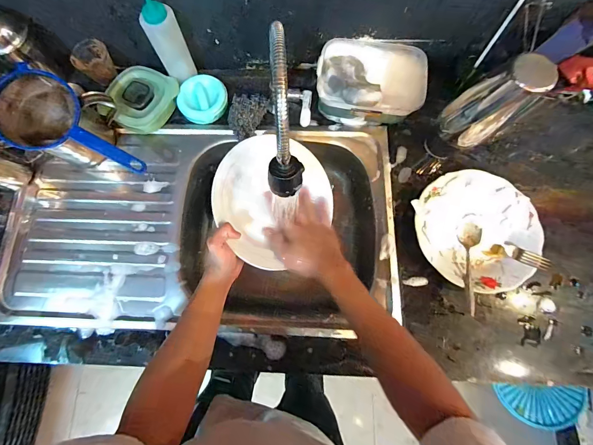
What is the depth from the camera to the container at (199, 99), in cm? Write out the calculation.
Edge pixels: (176, 99), (228, 99)
Actual size parallel to the image plane ≈ 10.9 cm
Apparent size = 228 − 176 = 52 px
Focal length ≈ 320 px
Depth = focal length × actual size / apparent size = 320 × 10.9 / 52 = 67.1 cm
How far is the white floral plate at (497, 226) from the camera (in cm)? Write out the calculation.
Edge pixels: (415, 231), (543, 231)
Actual size parallel to the image plane ≈ 23.2 cm
Apparent size = 543 − 415 = 128 px
Depth = focal length × actual size / apparent size = 320 × 23.2 / 128 = 58.0 cm
